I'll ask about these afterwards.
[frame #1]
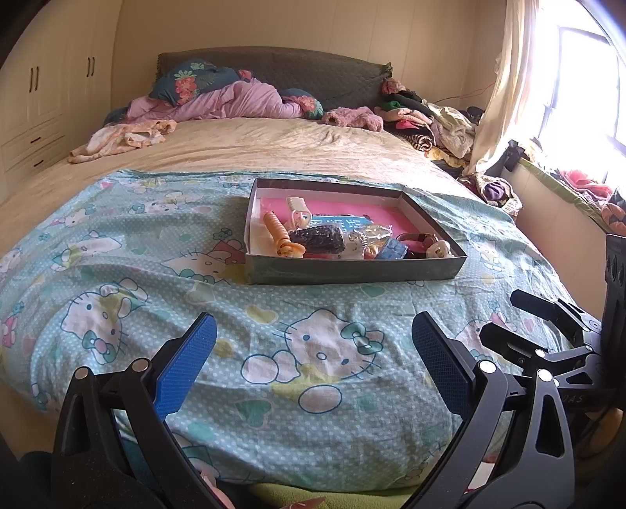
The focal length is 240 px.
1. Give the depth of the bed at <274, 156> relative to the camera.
Approx. 25.5 inches.
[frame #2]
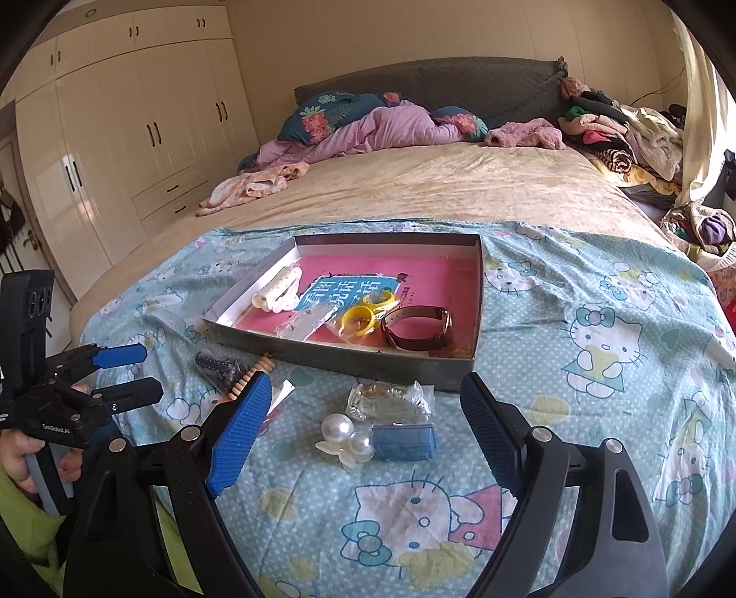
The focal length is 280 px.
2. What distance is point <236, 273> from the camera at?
Approx. 17.8 inches.
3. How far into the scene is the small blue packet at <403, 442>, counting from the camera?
Approx. 6.8 inches.
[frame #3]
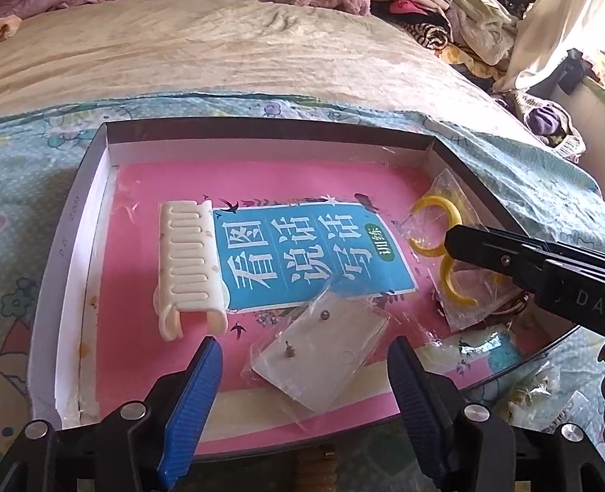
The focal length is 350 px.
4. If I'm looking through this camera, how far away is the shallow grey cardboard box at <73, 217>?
Approx. 6.2 inches.
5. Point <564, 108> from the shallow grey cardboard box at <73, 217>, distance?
Approx. 83.2 inches.
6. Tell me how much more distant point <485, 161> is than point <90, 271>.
Approx. 8.9 inches.
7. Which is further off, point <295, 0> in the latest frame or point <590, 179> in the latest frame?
Point <295, 0> in the latest frame.
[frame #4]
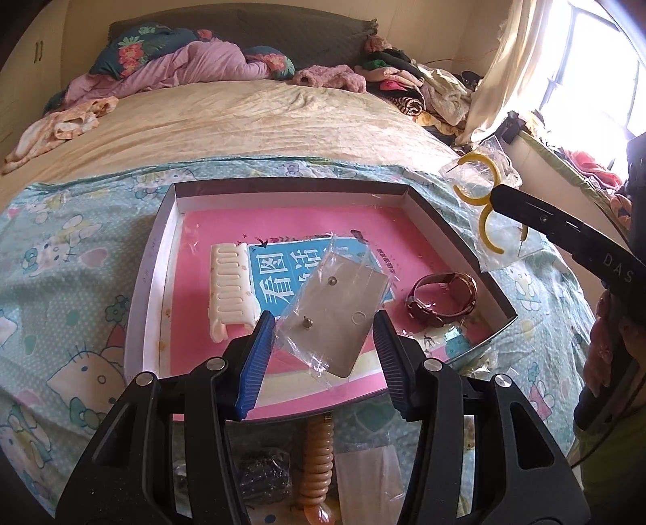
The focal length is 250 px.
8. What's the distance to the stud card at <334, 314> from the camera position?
Approx. 4.7 inches.
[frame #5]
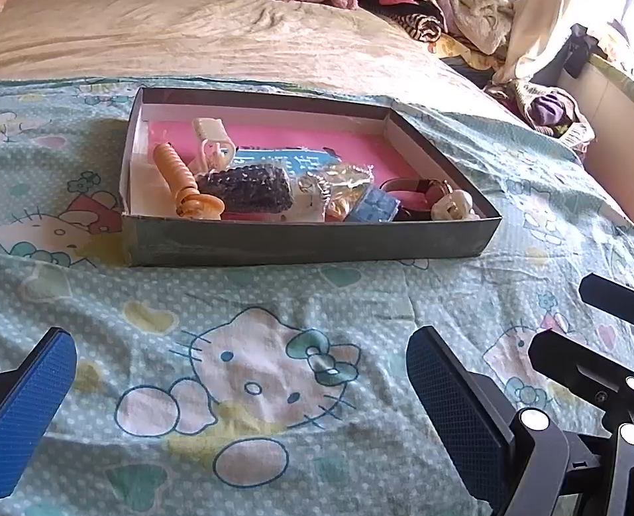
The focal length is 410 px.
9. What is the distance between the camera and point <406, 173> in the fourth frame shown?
Approx. 16.6 inches.
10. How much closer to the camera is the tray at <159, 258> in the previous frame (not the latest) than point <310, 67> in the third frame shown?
13.2 inches.
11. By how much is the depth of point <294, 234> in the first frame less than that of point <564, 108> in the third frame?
43.5 inches.
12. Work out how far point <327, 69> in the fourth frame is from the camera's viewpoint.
Approx. 43.8 inches.
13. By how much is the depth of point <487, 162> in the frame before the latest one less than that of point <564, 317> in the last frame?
7.5 inches.
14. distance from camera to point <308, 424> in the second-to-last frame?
Approx. 4.8 inches.
